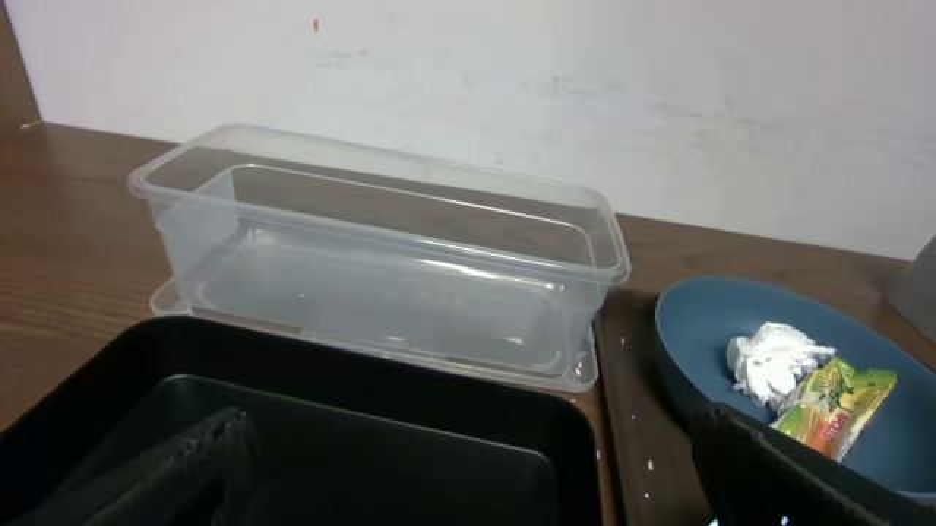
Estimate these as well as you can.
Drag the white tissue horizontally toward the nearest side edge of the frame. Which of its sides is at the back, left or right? left
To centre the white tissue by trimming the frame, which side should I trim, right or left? left
